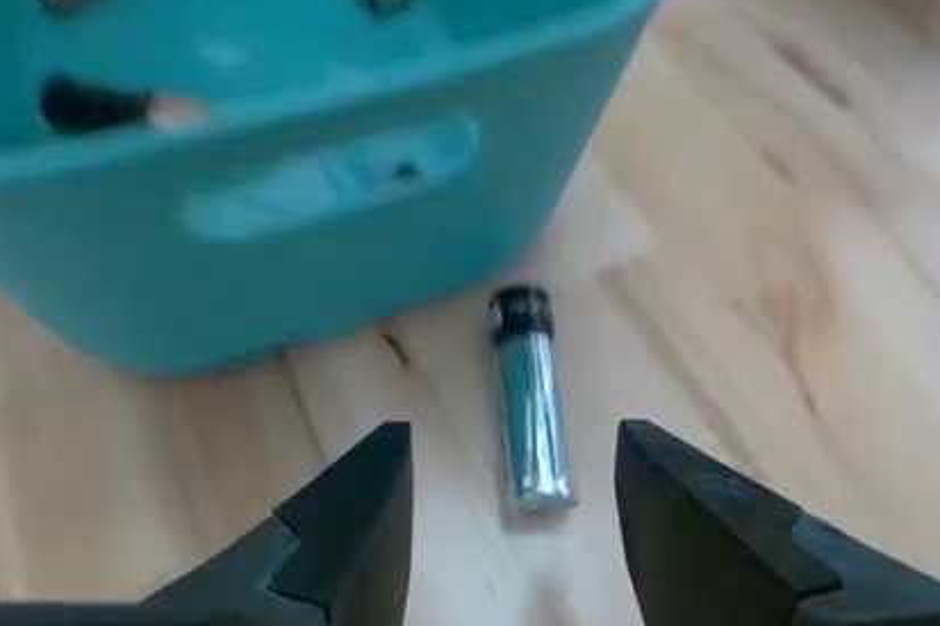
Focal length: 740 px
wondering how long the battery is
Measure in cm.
5.0 cm.

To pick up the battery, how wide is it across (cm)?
1.2 cm.

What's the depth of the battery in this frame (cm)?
15.5 cm.

